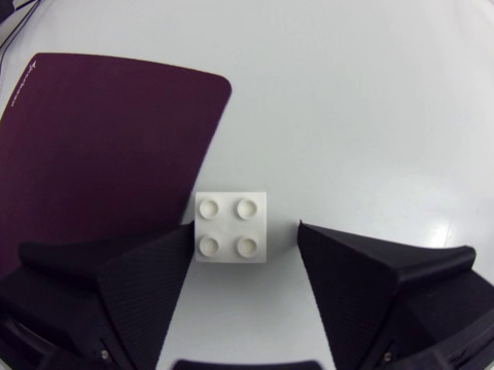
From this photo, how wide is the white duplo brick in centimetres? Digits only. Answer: 3.2
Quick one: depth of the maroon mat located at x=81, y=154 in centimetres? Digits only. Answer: 12.7
